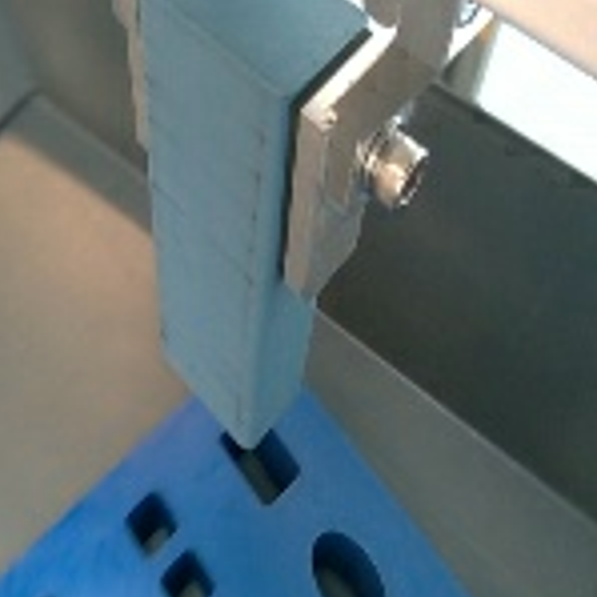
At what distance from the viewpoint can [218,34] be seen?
0.111m

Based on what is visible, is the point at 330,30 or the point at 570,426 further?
the point at 570,426

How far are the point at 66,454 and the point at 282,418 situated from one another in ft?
0.483

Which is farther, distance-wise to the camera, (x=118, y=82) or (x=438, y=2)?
(x=118, y=82)

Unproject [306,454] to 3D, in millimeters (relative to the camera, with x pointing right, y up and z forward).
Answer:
(4, -68, 365)

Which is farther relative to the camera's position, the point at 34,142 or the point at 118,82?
the point at 34,142

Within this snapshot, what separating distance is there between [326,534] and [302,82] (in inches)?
10.77

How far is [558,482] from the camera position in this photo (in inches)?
16.70

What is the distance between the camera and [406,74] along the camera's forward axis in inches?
4.20

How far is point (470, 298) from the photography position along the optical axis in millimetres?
395

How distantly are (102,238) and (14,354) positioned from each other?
0.097 m

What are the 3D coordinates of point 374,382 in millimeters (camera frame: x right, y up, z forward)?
(52, -44, 449)

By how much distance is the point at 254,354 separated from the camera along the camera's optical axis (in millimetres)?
152

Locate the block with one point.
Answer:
[226,186]

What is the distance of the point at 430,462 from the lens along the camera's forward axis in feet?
1.405

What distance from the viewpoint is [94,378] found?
42.3 cm

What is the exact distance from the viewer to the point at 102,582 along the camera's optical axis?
31.8 centimetres

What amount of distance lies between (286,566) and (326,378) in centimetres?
13.1
